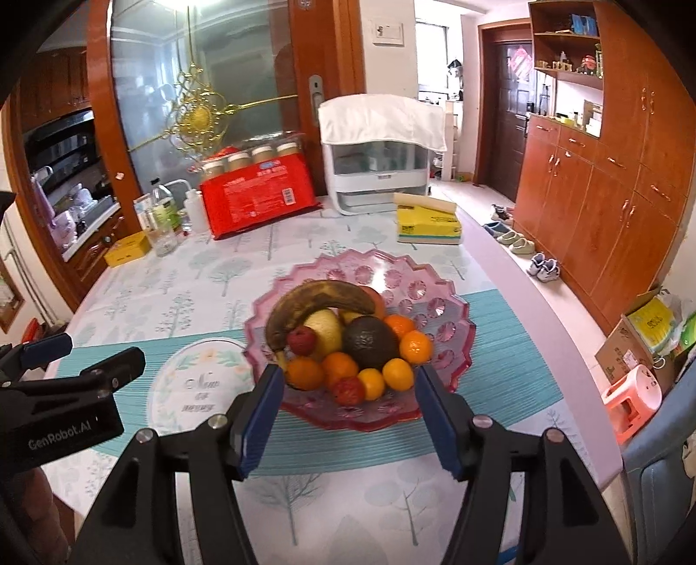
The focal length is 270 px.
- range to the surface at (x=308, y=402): 0.25 metres
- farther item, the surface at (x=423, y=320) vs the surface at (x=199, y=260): The surface at (x=199, y=260)
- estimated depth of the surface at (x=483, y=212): 2.28 metres
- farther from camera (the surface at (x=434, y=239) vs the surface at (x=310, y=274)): The surface at (x=434, y=239)
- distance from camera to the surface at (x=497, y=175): 2.62 metres
